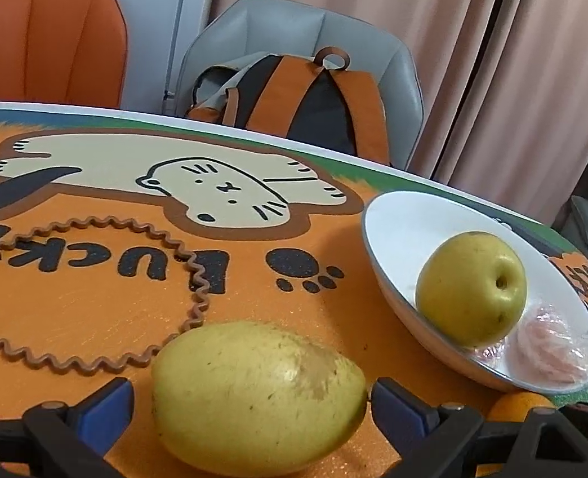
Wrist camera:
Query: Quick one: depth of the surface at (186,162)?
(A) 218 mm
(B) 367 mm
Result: B
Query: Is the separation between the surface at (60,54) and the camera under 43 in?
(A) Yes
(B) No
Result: A
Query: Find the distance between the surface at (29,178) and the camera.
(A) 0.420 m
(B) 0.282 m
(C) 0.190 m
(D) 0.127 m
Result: B
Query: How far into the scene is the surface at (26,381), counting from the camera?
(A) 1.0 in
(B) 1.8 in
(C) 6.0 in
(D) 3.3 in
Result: C
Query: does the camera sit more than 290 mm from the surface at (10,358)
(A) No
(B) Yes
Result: A
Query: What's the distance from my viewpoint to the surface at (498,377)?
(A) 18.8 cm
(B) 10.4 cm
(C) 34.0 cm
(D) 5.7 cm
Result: A
